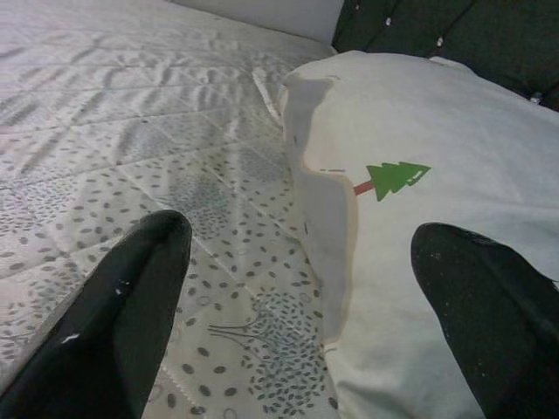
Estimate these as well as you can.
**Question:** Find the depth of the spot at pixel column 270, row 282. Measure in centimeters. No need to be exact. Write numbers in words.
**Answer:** Thirty-two centimetres.

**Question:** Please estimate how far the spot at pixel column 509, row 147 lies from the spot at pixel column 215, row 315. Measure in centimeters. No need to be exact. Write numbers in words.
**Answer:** Twenty-six centimetres.

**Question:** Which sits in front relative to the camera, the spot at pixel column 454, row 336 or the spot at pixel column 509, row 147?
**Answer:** The spot at pixel column 454, row 336.

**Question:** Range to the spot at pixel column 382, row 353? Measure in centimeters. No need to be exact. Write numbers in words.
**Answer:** Twenty-two centimetres.

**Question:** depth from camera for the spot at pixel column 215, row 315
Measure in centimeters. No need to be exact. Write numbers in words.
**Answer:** Twenty-seven centimetres.

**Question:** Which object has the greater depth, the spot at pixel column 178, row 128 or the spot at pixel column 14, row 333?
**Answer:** The spot at pixel column 178, row 128.

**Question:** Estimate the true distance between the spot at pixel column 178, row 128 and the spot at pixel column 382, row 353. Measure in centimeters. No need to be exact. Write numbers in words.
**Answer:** Forty centimetres.

